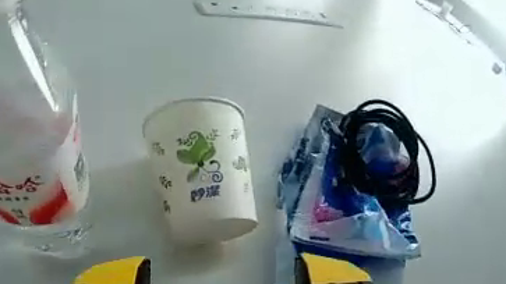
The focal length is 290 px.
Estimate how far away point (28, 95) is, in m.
0.076
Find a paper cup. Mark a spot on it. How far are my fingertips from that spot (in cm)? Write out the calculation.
Where the fingertips would meet: pixel (217, 244), depth ≈ 12.4 cm
Paper cup: pixel (194, 137), depth ≈ 17.2 cm
Ahead = object depth − fingertip depth = 17.2 − 12.4 = 4.8 cm
Right of the fingertips ≈ -1.4 cm
Down from the fingertips ≈ -4.7 cm
Straight-line distance = √(ahead² + right² + down²) = √(4.8² + (-1.4)² + (-4.7)²) = 6.9 cm
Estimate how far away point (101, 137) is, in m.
0.226
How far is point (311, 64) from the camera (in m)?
0.376
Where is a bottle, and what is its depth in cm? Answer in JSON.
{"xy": [9, 105], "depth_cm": 7.2}
